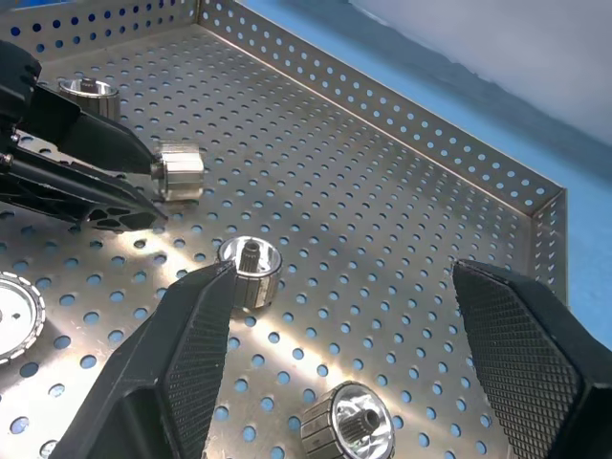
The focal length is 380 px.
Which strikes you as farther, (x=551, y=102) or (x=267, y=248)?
(x=551, y=102)

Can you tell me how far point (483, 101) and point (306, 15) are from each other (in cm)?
27.3

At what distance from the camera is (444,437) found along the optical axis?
0.20 m

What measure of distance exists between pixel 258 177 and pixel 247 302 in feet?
0.38

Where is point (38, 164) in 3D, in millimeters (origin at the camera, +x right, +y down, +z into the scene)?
(-105, -26, 150)

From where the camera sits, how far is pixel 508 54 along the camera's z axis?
53.3 cm

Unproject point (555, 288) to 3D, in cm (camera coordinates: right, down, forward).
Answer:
(17.8, 4.2, 26.3)

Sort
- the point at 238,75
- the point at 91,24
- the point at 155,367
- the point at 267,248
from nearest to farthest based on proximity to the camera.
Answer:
the point at 155,367
the point at 267,248
the point at 91,24
the point at 238,75

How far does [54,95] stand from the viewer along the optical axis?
18.7 centimetres

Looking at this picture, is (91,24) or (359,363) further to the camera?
(91,24)

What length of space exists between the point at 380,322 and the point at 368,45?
0.43 m

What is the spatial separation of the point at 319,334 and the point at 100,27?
30.9 centimetres

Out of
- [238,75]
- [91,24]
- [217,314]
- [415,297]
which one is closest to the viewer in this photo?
[217,314]

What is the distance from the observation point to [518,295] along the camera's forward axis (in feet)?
0.25

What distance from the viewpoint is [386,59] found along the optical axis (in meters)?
0.50

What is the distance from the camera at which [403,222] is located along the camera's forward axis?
30.1 centimetres

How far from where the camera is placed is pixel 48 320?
17.1 cm

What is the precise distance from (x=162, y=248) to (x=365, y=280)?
0.13m

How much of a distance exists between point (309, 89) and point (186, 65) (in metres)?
0.12

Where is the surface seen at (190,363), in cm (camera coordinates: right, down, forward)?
(-2.0, 2.5, 6.9)

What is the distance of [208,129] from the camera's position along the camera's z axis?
301 millimetres

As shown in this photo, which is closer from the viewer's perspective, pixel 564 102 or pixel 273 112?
pixel 273 112

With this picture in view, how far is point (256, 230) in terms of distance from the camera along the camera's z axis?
247mm
